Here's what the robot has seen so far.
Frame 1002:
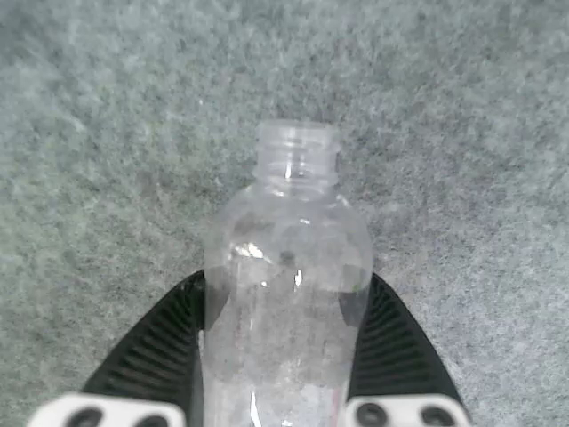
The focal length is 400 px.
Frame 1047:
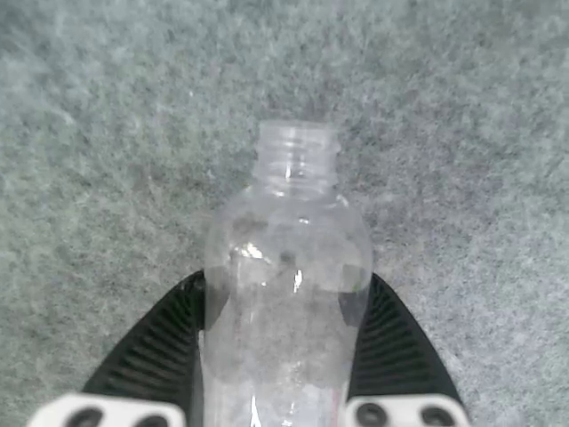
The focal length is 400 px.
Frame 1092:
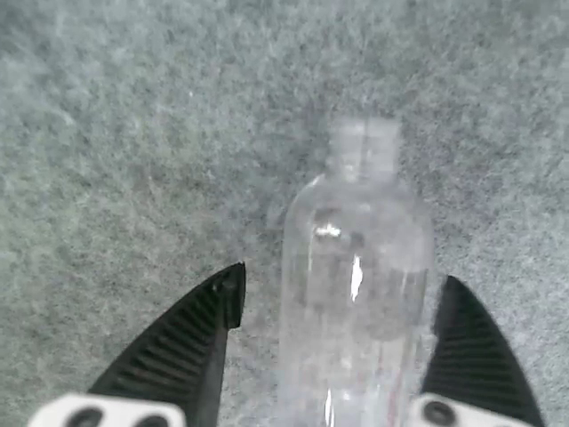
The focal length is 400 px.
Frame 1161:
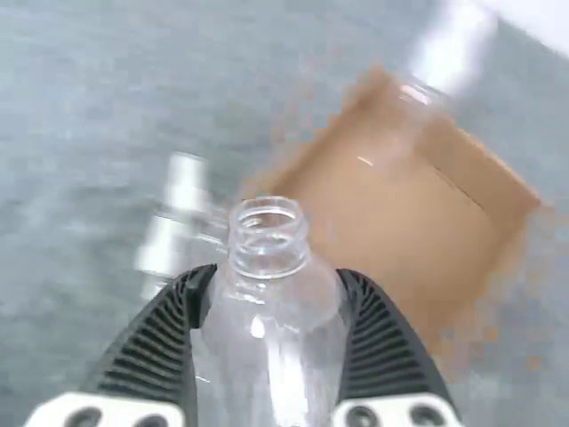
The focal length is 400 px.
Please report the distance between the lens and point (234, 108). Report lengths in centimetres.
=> 32.6
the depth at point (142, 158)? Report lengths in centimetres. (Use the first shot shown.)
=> 12.0
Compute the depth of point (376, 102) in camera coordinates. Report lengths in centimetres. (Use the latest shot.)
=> 30.5
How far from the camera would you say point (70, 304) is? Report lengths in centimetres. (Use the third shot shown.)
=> 13.4
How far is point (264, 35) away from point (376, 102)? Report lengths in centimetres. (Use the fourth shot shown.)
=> 12.5
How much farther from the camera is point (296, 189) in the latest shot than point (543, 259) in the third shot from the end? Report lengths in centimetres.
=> 16.0
